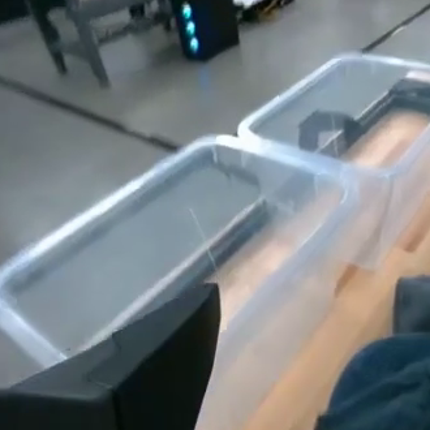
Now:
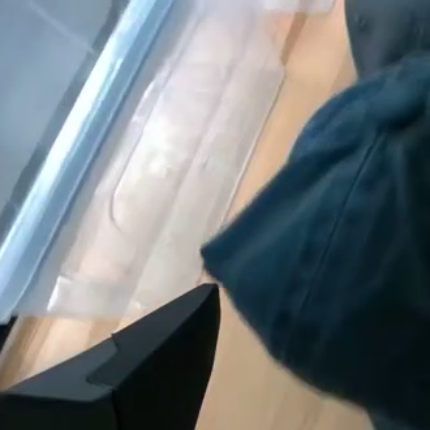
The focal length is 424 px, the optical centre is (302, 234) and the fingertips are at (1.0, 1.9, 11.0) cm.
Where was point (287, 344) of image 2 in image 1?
out of view
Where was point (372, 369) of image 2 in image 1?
out of view
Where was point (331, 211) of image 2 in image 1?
[404, 416]
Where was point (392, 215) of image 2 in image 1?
out of view
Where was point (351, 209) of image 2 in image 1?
[413, 418]
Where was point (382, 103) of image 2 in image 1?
out of view
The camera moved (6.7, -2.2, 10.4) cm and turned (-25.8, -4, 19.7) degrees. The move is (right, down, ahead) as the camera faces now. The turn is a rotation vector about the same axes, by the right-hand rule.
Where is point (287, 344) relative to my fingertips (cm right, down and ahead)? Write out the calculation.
Same point in image 1: out of view, so can't triangulate
Depth ≈ 11.4 cm
Right of the camera = (x − centre x) × depth / focal length = (287 − 302) × 11.4 / 424 = -0.4 cm
Down from the camera = (y − centre y) × depth / focal length = (344 − 234) × 11.4 / 424 = 3.0 cm
Offset = (right, down, depth) − fingertips = (-0.4, 3.0, 11.4) − (1.0, 1.9, 11.0) = (-1.4, 1.1, 0.4) cm
Is that point where the fingertips would close? maybe
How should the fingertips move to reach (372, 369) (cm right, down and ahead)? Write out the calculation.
Same point in image 1: out of view, so can't triangulate
Depth ≈ 11.6 cm
Right of the camera = (x − centre x) × depth / focal length = (372 − 302) × 11.6 / 424 = 1.9 cm
Down from the camera = (y − centre y) × depth / focal length = (369 − 234) × 11.6 / 424 = 3.7 cm
Offset = (right, down, depth) − fingertips = (1.9, 3.7, 11.6) − (1.0, 1.9, 11.0) = (0.9, 1.8, 0.6) cm
Is that point where the fingertips would close? no
